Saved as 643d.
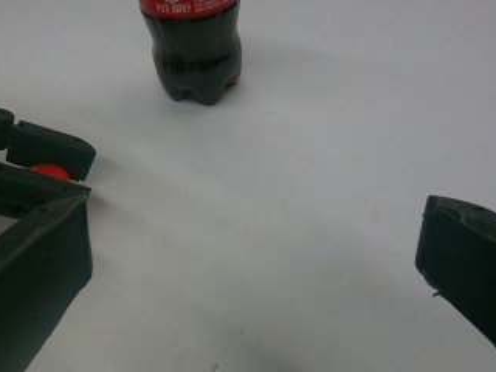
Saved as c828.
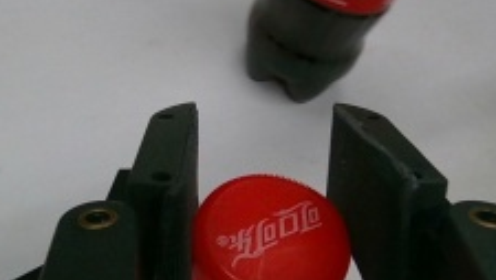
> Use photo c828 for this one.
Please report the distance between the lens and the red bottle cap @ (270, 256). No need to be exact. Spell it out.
eighty-nine millimetres
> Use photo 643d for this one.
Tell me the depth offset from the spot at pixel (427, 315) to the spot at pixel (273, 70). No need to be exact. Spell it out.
one hundred thirteen millimetres
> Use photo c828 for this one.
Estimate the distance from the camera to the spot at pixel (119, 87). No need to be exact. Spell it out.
two hundred thirty-one millimetres
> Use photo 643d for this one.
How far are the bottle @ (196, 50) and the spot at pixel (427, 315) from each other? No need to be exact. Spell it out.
one hundred eighty-five millimetres
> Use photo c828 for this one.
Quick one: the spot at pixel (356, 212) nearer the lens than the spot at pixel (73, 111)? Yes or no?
yes
